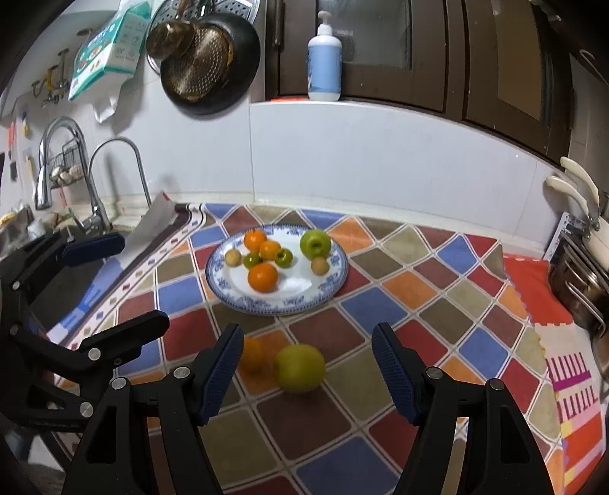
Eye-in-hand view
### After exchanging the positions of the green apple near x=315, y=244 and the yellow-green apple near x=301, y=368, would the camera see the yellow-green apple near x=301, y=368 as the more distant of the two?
yes

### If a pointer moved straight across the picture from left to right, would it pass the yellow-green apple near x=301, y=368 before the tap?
no

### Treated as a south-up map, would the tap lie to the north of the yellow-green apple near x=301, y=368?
no

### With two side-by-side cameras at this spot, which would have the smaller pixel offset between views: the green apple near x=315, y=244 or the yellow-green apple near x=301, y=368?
the green apple

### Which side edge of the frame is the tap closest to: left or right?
left

